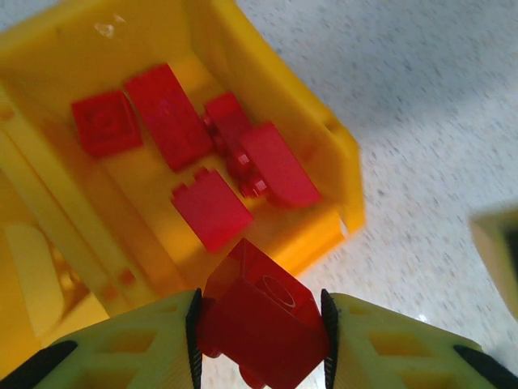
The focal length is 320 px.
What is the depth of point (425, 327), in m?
0.068
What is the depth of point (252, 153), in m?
0.155
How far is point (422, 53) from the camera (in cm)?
24.6
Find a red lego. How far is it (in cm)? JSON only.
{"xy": [264, 316], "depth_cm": 8.0}
